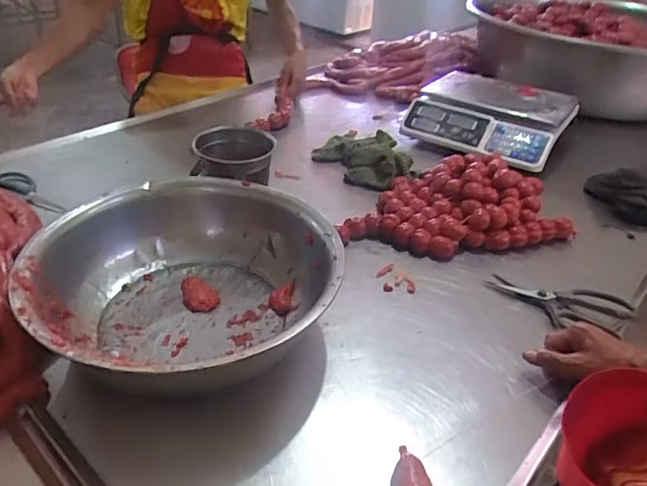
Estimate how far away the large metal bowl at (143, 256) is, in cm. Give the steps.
Edges: (8, 281), (342, 281)
True span parallel to the image plane ≈ 43.2 cm
Span in pixels = 342 - 8 = 334 px
Focal length ≈ 520 px
Depth = focal length · true span / span in pixels = 520 · 43.2 / 334 = 67.3 cm
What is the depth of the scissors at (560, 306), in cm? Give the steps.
Edges: (484, 284), (635, 308)
True span parallel to the image plane ≈ 22.5 cm
Span in pixels = √((635 - 484)² + (308 - 284)²) = 153 px
Depth = focal length · true span / span in pixels = 520 · 22.5 / 153 = 76.5 cm
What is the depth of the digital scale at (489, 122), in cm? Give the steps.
Edges: (412, 100), (557, 141)
True span parallel to the image plane ≈ 35.0 cm
Span in pixels = √((557 - 412)² + (141 - 100)²) = 151 px
Depth = focal length · true span / span in pixels = 520 · 35.0 / 151 = 120.5 cm
